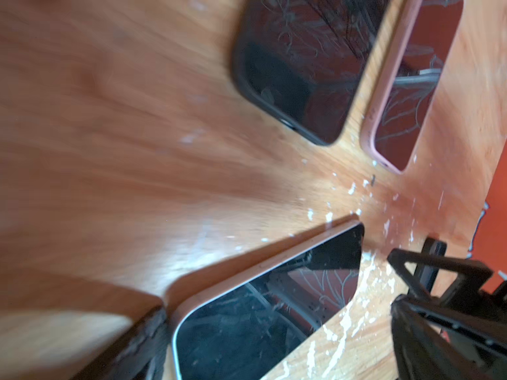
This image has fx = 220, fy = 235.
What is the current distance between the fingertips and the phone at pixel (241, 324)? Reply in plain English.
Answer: Distance from the fingertips to the phone at pixel (241, 324): 3.0 centimetres.
